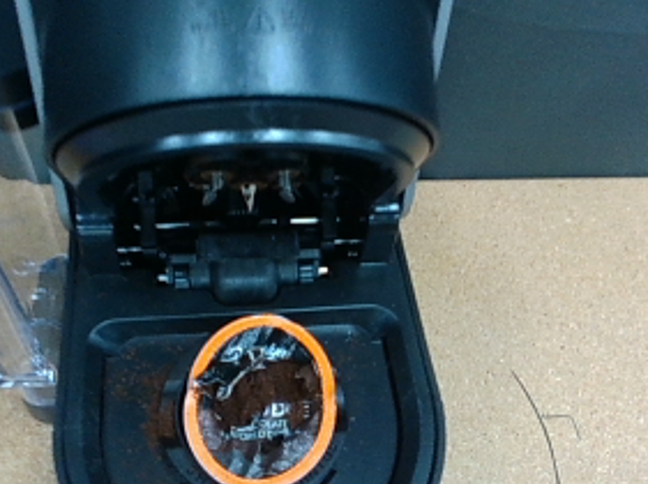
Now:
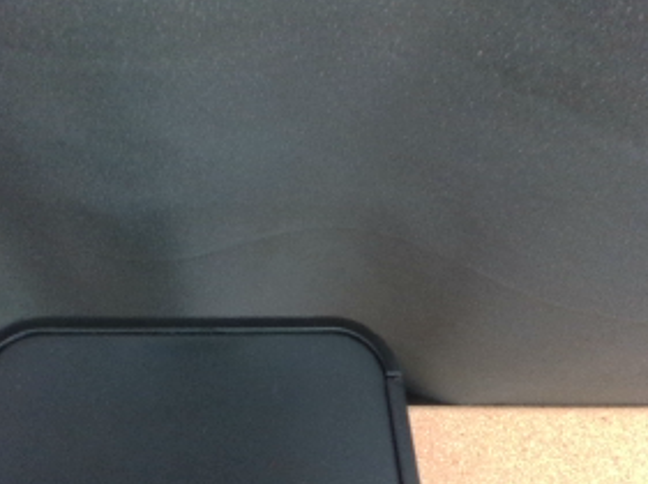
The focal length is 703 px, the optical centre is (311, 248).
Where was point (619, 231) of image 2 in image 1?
out of view
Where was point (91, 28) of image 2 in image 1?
out of view
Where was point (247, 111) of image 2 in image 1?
out of view
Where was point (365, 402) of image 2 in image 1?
out of view
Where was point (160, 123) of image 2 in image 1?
out of view
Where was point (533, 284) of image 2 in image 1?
out of view
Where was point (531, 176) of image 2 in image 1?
out of view
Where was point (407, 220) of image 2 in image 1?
out of view
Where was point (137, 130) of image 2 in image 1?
out of view
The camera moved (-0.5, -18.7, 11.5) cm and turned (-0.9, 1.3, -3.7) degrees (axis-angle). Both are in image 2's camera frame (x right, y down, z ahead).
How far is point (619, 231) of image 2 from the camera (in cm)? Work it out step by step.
Same point in image 1: out of view, so can't triangulate
Estimated depth ≈ 30.9 cm
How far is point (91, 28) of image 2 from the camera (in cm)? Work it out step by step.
Same point in image 1: out of view, so can't triangulate
Estimated depth ≈ 22.8 cm
